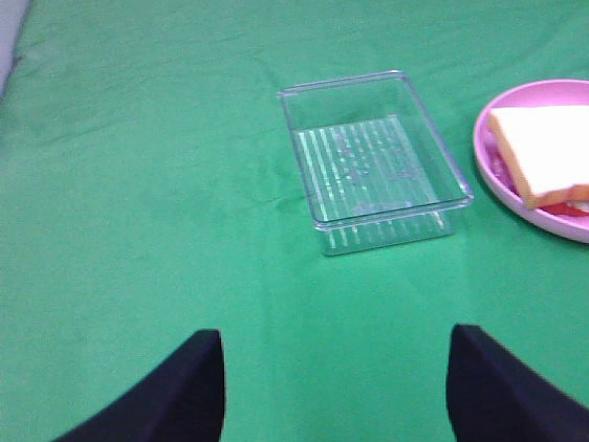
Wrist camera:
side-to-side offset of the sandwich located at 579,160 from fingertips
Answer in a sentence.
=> The lateral move that lines the hand up with the sandwich located at 579,160 is 21.6 cm right.
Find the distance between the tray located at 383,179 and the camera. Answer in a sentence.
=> As far as I can tell, the tray located at 383,179 is 50.1 cm from the camera.
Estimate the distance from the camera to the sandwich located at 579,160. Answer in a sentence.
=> In this image, the depth of the sandwich located at 579,160 is roughly 44.9 cm.
